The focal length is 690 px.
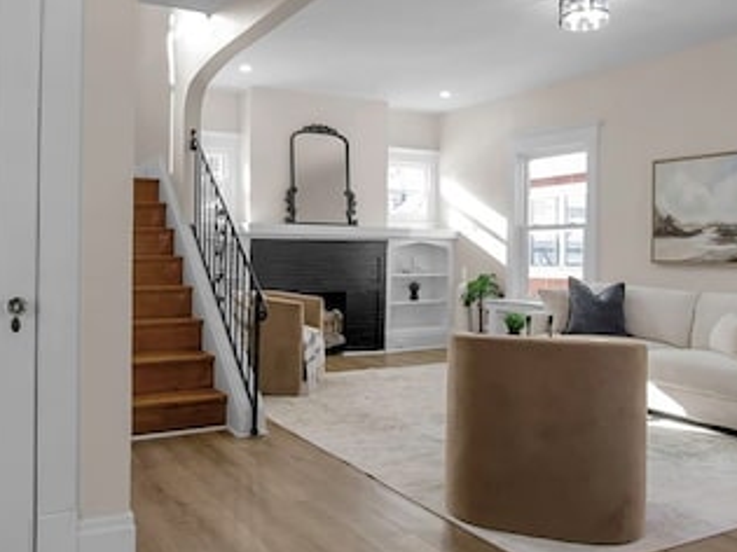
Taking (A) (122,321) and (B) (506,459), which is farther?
(B) (506,459)

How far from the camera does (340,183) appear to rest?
7673 mm

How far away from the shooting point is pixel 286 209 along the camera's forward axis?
24.0 feet

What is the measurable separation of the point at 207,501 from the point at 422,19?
3.63 m

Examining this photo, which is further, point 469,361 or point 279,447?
point 279,447

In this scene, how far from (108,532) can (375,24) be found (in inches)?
159

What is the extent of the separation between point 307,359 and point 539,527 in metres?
2.77

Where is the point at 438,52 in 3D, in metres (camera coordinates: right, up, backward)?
(0.56, 1.90, -5.90)

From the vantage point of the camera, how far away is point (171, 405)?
157 inches

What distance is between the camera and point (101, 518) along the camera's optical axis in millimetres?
2257

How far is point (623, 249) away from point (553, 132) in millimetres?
1379

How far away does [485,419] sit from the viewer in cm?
286

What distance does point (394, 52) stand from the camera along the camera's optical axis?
5.88 meters

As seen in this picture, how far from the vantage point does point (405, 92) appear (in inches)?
292

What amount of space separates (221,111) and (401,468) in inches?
192

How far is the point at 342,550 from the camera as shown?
261 centimetres

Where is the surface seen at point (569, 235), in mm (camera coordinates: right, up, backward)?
(1906, 418, -7092)

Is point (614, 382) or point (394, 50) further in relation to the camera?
point (394, 50)

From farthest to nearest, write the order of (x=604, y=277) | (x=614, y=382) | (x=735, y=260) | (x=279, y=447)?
1. (x=604, y=277)
2. (x=735, y=260)
3. (x=279, y=447)
4. (x=614, y=382)

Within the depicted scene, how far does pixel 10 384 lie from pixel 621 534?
7.51 feet

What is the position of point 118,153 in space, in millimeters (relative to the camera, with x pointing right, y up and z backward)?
(-852, 418, -2231)

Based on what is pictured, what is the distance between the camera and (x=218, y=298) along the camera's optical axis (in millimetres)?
4827

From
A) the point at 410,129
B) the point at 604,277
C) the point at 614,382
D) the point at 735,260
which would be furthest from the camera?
the point at 410,129
